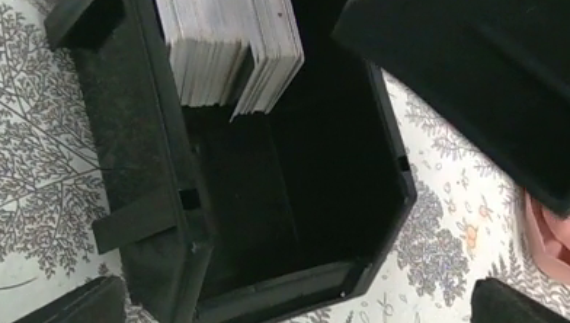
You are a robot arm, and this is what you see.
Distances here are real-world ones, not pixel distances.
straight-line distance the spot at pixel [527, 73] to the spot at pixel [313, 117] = 6.5 inches.
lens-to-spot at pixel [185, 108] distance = 12.2 inches.
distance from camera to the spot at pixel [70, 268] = 10.1 inches.
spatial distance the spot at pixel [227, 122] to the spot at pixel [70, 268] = 4.3 inches.
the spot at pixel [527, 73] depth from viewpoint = 6.0 inches.
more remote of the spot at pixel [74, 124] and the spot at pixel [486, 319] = The spot at pixel [74, 124].
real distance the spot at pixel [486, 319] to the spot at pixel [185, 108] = 8.1 inches.
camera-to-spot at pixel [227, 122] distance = 12.7 inches.
